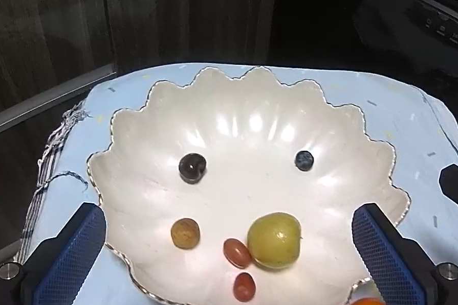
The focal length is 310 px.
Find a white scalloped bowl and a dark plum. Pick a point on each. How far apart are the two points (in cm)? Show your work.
White scalloped bowl: at (257, 128), depth ≈ 36.5 cm
Dark plum: at (192, 167), depth ≈ 30.7 cm
Gap in the image plane ≈ 7.9 cm
Depth gap = 36.5 − 30.7 = 5.8 cm
Distance = √(gap in the image plane² + depth gap²) = √(7.9² + 5.8²) = 9.8 cm
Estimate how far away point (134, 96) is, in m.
0.419
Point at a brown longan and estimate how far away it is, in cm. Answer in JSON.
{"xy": [186, 234], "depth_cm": 25.0}
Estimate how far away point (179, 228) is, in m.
0.253
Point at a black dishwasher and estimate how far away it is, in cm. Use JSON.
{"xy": [411, 17], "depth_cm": 47.4}
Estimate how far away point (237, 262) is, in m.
0.246
